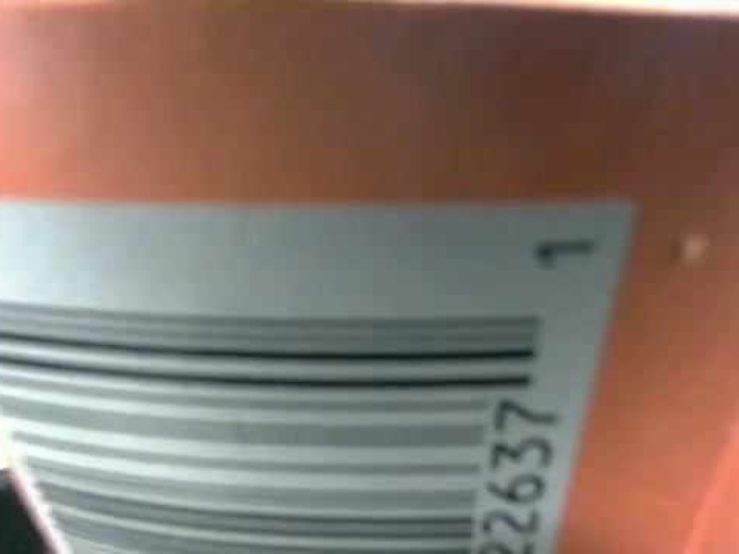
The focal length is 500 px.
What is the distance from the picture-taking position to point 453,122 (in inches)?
1.93

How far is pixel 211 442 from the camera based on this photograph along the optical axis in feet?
0.193

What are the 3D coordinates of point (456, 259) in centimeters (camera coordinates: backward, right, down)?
(-5.2, 0.9, -0.2)

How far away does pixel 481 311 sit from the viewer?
53mm

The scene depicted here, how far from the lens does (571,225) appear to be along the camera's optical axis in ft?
0.168

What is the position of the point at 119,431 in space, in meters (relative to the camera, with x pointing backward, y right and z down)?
(-0.059, -0.030, 0.018)

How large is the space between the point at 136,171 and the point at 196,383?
2.4 centimetres

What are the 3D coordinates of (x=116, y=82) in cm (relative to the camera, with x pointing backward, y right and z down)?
(-4.7, -2.4, -1.9)

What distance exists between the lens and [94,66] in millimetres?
47

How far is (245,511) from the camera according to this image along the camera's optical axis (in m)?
0.060

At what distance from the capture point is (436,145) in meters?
0.049

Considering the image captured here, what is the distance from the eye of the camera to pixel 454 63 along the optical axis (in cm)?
4.7

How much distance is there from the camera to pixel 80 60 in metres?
0.047
